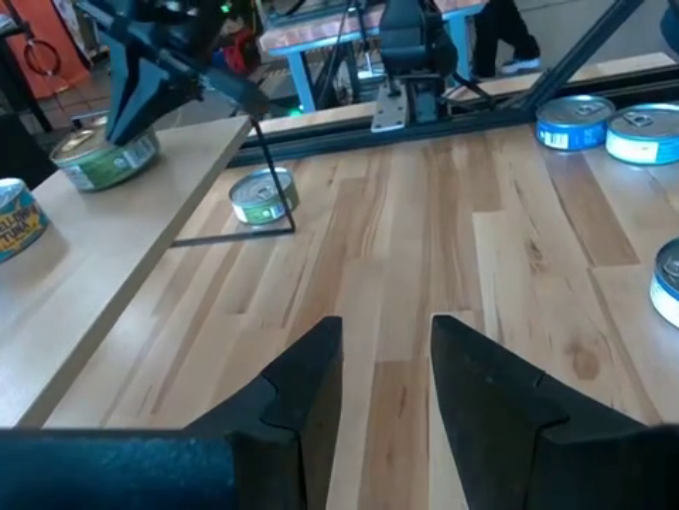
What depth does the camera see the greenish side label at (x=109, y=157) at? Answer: 15.0 inches
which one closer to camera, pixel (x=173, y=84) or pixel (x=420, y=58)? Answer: Pixel (x=173, y=84)
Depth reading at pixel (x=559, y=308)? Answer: 14.2 inches
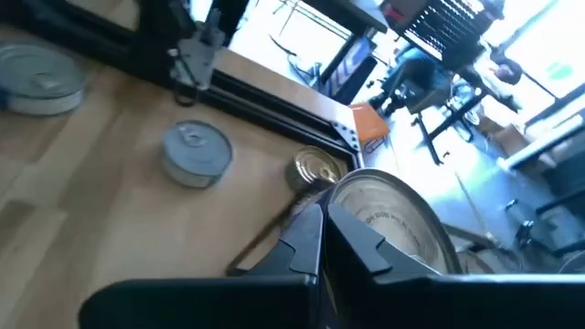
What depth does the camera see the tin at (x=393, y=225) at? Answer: 5.4 inches
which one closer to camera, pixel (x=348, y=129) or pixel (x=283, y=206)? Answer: Pixel (x=283, y=206)
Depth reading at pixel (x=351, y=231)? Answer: 3.2 inches
